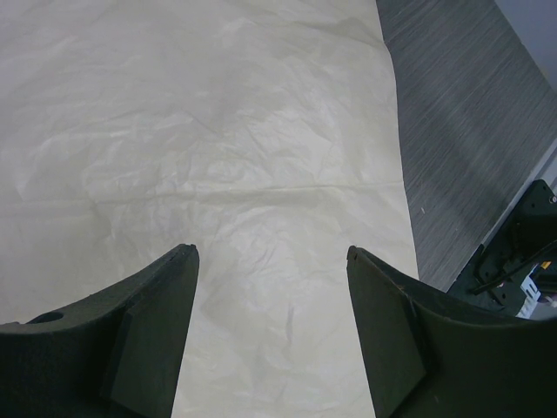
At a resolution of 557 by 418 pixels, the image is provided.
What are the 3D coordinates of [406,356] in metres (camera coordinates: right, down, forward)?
(0.031, 0.036, 0.084)

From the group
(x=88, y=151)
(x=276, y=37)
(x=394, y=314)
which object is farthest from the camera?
(x=276, y=37)

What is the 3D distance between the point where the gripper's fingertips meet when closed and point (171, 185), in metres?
0.21

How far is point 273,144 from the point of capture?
0.37 metres

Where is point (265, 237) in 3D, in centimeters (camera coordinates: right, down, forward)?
(-1.5, 2.7, 35.1)

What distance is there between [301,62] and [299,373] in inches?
13.31

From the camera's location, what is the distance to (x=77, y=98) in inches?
12.08

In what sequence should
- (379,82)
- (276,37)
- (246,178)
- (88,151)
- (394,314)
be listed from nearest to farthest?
1. (394,314)
2. (88,151)
3. (246,178)
4. (276,37)
5. (379,82)

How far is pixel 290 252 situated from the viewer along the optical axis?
14.12 inches

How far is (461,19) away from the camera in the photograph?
19.74 inches

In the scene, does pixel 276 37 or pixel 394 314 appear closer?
pixel 394 314

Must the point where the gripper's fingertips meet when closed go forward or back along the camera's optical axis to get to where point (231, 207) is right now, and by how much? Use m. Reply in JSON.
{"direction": "forward", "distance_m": 0.193}

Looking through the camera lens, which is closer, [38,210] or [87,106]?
[38,210]

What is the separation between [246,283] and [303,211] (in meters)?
0.10

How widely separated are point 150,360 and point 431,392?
71mm

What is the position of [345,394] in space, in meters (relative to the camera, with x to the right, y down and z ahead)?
(0.071, 0.195, 0.361)

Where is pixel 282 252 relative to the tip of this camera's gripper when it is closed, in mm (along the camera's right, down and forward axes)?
(7, 25, 206)

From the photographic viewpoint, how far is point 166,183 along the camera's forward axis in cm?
32.4

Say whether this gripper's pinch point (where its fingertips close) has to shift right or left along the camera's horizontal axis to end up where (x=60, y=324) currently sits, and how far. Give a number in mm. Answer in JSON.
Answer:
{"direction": "left", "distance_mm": 39}

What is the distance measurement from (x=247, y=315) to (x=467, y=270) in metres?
0.30

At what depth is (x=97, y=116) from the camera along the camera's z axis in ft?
1.02

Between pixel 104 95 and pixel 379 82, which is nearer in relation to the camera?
pixel 104 95

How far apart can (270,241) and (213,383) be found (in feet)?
0.47

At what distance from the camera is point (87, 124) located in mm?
307

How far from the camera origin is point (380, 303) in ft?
0.34

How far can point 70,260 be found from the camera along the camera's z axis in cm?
28.9

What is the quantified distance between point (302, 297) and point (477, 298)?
0.25 m
